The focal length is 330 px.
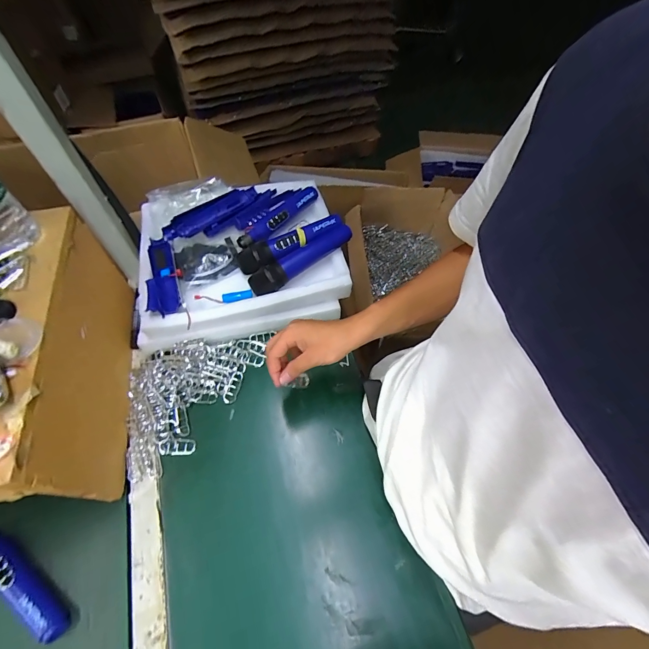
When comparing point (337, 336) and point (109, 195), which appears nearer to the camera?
point (337, 336)

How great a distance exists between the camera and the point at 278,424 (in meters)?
0.548

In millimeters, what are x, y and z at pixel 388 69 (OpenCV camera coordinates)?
(381, -1522, 1988)

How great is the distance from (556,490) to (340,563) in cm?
35.0

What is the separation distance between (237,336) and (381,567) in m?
0.413

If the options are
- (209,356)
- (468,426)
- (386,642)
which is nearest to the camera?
(468,426)

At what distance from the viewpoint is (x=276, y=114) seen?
1783mm

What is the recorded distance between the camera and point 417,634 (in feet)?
1.350

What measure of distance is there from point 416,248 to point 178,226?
79.7 centimetres

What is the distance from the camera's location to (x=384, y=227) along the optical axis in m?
1.138

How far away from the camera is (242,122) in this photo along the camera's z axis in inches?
68.81

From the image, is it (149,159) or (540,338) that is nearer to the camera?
(540,338)

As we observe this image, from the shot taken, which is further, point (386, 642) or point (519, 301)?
point (386, 642)

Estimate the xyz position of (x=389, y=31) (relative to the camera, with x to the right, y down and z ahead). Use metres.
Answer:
(0.363, -1.647, 1.869)

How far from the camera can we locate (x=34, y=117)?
42.4 cm

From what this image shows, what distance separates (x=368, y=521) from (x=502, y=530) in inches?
10.19

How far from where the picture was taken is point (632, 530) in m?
0.148

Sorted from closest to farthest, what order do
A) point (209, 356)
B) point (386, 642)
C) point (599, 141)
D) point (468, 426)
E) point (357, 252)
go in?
point (599, 141) < point (468, 426) < point (386, 642) < point (209, 356) < point (357, 252)

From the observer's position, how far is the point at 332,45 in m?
1.727

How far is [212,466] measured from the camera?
514 millimetres

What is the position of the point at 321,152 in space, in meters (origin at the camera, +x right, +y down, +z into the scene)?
(-0.016, -1.075, 2.075)

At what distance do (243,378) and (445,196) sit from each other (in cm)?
88.1

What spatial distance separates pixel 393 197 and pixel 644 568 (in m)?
1.038
